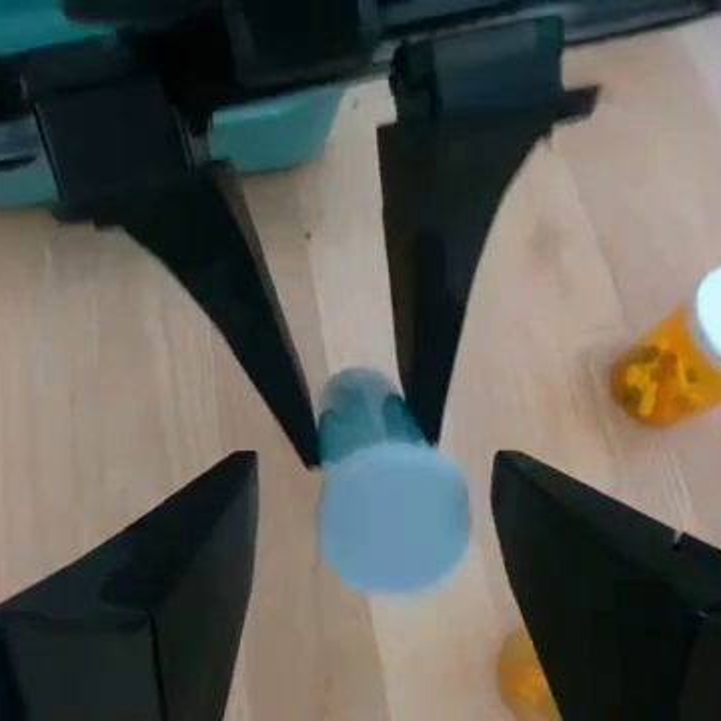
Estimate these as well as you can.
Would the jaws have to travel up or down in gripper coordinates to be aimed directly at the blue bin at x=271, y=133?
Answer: Up
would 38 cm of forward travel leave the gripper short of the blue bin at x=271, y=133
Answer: No
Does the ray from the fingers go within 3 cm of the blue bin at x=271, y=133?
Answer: No
